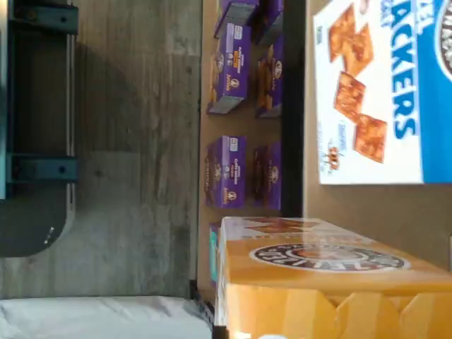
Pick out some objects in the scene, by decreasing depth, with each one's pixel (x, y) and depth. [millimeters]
white plastic sheet: [140, 317], 959 mm
purple box: [269, 26], 929 mm
purple box: [270, 83], 920 mm
purple box: [266, 185], 907 mm
purple box: [229, 65], 813 mm
purple box: [224, 176], 803 mm
blue white cracker box: [383, 68], 261 mm

